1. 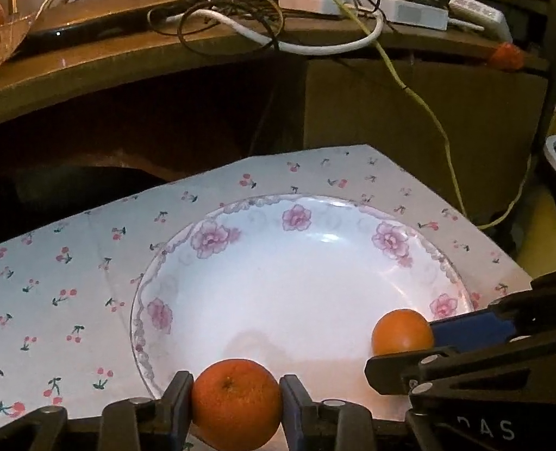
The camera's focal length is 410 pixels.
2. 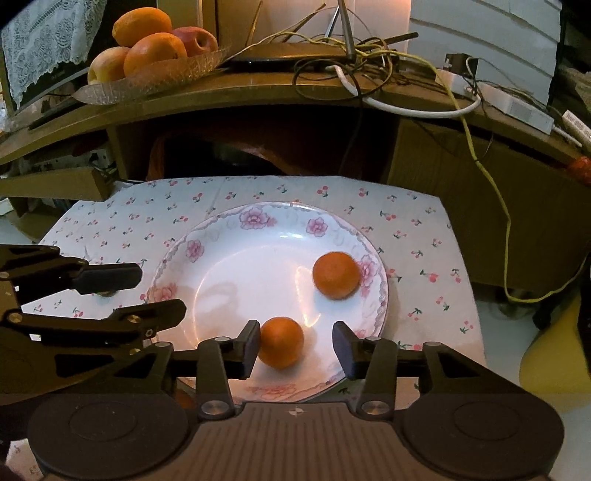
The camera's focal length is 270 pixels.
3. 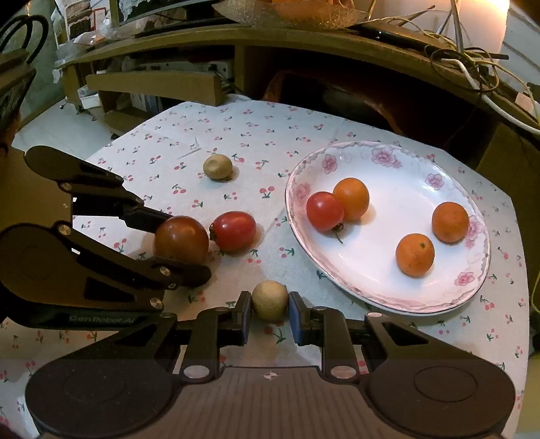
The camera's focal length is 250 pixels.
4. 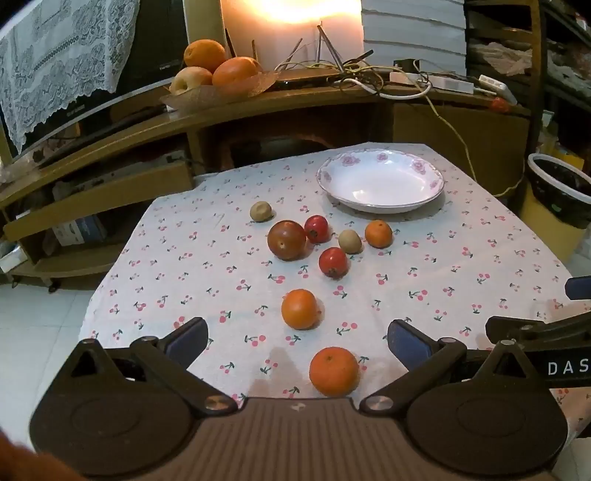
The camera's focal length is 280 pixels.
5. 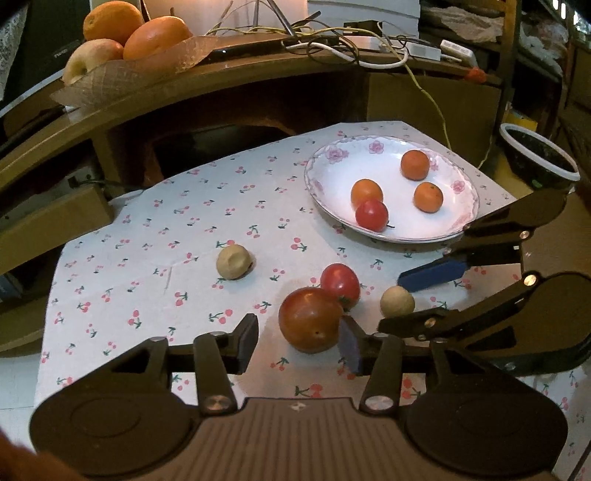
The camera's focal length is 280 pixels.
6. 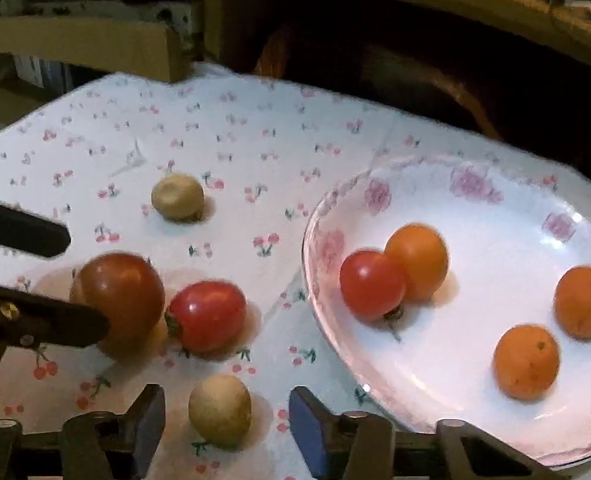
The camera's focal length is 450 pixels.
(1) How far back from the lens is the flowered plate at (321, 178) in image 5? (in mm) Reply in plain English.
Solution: The z-distance from the camera to the flowered plate at (321, 178) in image 5 is 274mm.
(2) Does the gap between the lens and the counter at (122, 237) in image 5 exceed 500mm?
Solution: No.
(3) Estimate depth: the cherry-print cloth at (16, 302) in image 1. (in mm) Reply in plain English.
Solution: The camera sees the cherry-print cloth at (16, 302) in image 1 at a depth of 231mm.
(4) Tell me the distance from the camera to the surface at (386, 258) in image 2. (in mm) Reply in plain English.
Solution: The camera sees the surface at (386, 258) in image 2 at a depth of 245mm.
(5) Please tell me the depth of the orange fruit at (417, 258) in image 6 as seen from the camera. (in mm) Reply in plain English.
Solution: The distance from the camera to the orange fruit at (417, 258) in image 6 comes out to 186mm.
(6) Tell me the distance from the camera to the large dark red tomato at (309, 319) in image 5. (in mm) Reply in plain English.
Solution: The picture puts the large dark red tomato at (309, 319) in image 5 at a depth of 143mm.
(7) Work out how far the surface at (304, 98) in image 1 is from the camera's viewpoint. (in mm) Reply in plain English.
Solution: The surface at (304, 98) in image 1 sits 363mm from the camera.
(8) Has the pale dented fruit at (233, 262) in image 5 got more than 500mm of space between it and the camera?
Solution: No.
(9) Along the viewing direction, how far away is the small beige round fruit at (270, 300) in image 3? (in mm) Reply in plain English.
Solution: The distance between the lens and the small beige round fruit at (270, 300) in image 3 is 130mm.
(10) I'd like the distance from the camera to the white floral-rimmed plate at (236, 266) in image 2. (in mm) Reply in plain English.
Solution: Looking through the camera, the white floral-rimmed plate at (236, 266) in image 2 is about 235mm away.
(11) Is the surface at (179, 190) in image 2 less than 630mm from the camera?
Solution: Yes.
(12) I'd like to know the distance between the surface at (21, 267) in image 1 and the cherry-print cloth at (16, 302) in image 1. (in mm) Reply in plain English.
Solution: In the real scene, the surface at (21, 267) in image 1 and the cherry-print cloth at (16, 302) in image 1 are separated by 36mm, point to point.
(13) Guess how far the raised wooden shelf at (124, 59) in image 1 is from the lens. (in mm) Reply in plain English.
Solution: Seen from the camera, the raised wooden shelf at (124, 59) in image 1 lies at a depth of 255mm.
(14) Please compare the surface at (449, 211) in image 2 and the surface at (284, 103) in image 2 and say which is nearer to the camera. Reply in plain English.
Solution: Measured from the camera, the closer of the surface at (449, 211) in image 2 and the surface at (284, 103) in image 2 is the surface at (284, 103) in image 2.
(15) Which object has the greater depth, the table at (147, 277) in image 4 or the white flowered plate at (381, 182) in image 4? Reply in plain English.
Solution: In terms of distance to the camera, between the table at (147, 277) in image 4 and the white flowered plate at (381, 182) in image 4 the larger belongs to the white flowered plate.
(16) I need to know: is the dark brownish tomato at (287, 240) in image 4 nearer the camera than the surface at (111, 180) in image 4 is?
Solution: Yes.
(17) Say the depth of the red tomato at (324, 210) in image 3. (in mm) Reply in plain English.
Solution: The distance from the camera to the red tomato at (324, 210) in image 3 is 175mm.
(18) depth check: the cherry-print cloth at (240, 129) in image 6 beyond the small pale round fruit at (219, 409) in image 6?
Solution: Yes.
